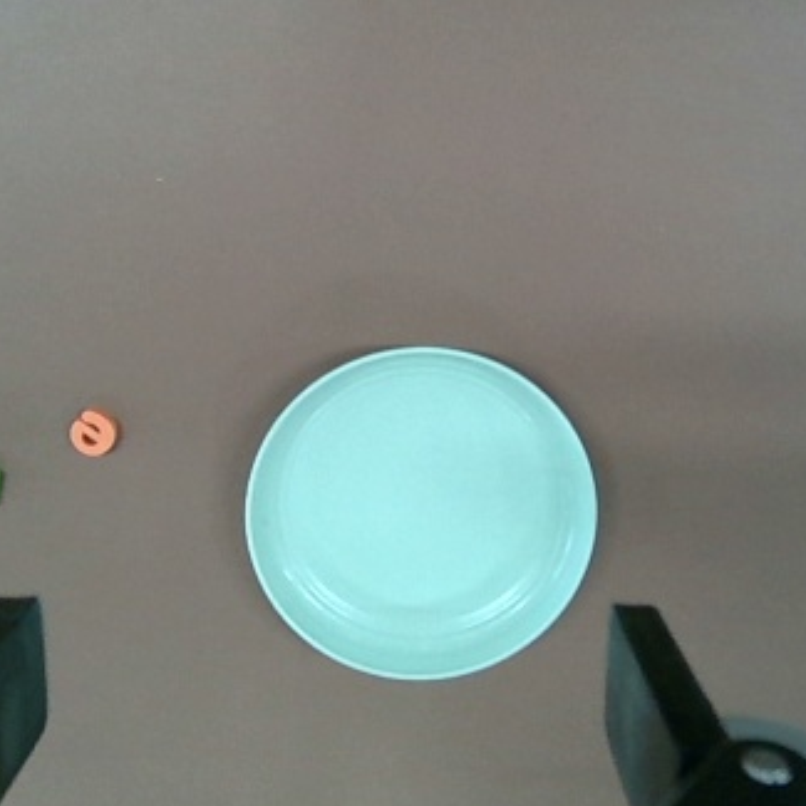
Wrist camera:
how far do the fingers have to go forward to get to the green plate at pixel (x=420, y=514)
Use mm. 386 millimetres
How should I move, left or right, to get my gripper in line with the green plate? right
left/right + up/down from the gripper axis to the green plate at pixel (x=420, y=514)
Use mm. right: 28 millimetres / down: 125 millimetres
